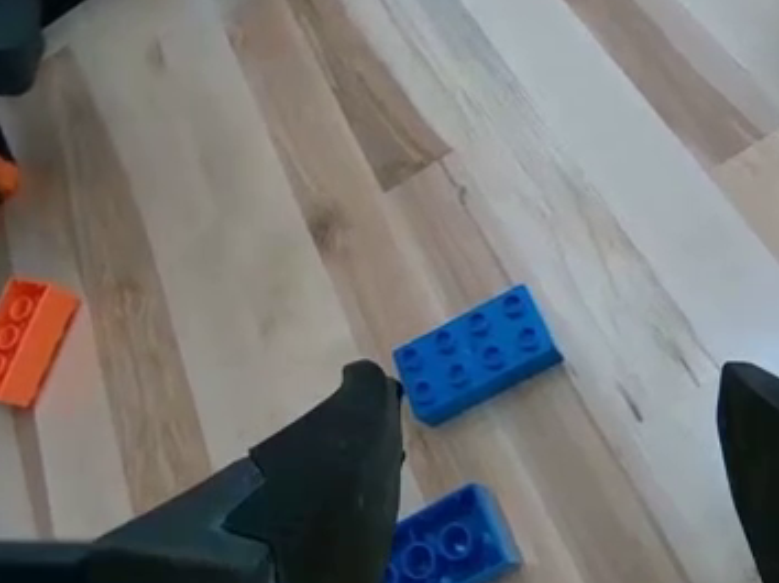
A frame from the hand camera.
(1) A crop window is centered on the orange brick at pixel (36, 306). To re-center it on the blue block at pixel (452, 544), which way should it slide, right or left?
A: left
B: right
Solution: B
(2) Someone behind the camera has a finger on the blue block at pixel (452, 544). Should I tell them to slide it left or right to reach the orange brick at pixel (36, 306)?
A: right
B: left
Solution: B
